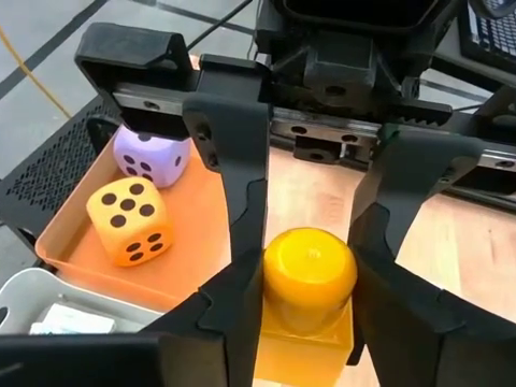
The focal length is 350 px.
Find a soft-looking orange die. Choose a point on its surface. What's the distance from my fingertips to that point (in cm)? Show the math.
Where the fingertips would meet: at (304, 258), depth ~ 11.0 cm
Soft-looking orange die: at (125, 205), depth ~ 39.7 cm
Forward = object depth - fingertip depth = 39.7 - 11.0 = 28.7 cm
Right of the fingertips ~ -17.9 cm
Down from the fingertips ~ -0.9 cm
Total distance = sqrt(forward**2 + right**2 + down**2) = sqrt(28.7**2 + (-17.9)**2 + (-0.9)**2) = 33.8 cm
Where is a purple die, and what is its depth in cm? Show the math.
Pixel: (152, 157)
Edge pixels: (113, 150), (185, 166)
Size in the image = sqrt((185 - 113)**2 + (166 - 150)**2) = 74 px
True size ~ 10.0 cm
Depth = focal length * true size / size in the image = 350 * 10.0 / 74 = 47.3 cm
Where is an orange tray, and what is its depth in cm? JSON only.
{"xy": [197, 205], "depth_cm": 50.8}
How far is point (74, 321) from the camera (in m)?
0.359
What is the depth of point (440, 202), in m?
0.590
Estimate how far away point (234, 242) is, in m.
0.116
